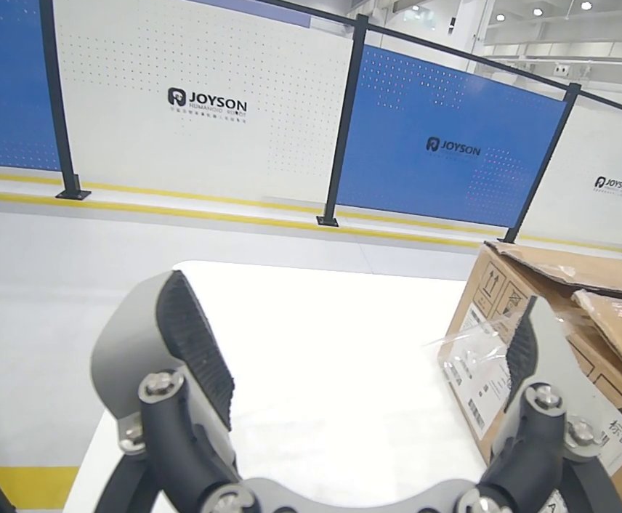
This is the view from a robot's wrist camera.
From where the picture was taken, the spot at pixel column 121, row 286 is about five feet away.
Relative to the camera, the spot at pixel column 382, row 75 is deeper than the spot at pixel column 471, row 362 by five feet.
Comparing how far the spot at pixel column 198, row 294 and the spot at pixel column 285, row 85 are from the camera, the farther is the spot at pixel column 285, row 85.
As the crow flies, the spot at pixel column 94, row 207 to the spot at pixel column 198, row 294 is six feet.
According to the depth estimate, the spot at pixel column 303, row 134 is seven feet from the camera.
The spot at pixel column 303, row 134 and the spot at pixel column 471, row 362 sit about seven feet from each other.
